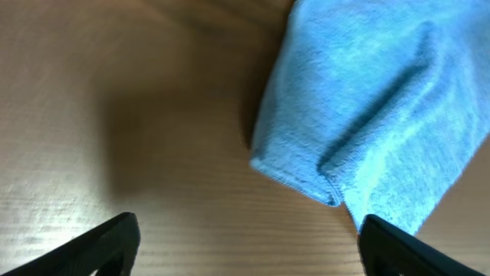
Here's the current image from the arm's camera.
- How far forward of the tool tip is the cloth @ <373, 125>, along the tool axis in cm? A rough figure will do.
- Approximately 11 cm
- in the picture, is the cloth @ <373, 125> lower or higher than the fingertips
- Higher
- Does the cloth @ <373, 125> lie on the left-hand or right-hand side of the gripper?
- Right
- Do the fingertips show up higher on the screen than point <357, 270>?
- Yes
